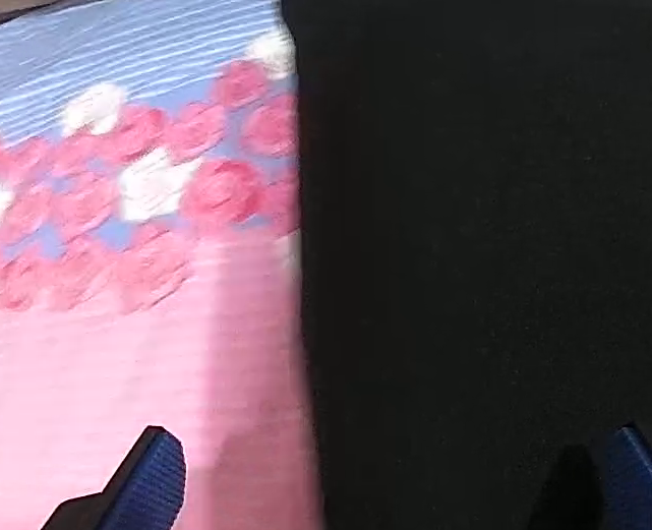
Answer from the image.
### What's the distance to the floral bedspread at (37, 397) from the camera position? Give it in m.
0.209 metres

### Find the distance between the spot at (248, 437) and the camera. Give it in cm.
17.9 centimetres

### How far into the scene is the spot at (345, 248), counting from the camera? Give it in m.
0.167 metres

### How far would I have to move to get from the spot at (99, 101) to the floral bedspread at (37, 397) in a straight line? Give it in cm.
14.8 centimetres

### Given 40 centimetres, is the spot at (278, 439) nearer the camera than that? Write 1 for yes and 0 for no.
1

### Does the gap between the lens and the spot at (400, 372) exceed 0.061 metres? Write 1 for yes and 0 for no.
1

